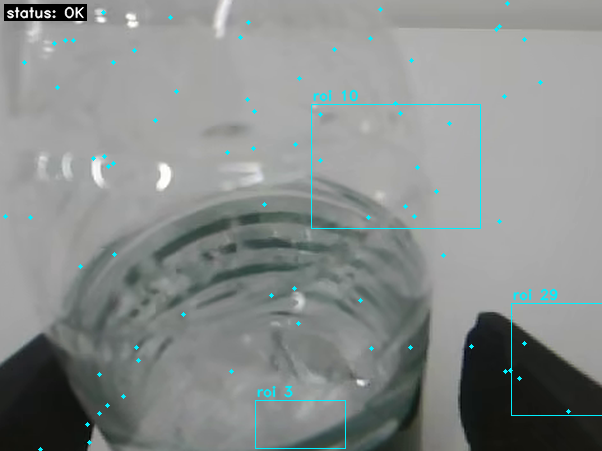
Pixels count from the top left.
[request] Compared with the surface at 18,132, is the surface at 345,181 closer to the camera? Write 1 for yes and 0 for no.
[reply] 1
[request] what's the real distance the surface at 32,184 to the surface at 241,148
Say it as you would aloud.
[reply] ten centimetres
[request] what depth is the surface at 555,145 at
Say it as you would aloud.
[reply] twenty-seven centimetres
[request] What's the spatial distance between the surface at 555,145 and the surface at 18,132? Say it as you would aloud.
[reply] twenty-seven centimetres
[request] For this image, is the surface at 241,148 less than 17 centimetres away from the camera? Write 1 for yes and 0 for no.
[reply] 0
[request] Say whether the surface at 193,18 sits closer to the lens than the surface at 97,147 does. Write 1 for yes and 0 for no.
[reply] 0
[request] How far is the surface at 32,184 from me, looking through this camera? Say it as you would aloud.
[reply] thirty centimetres
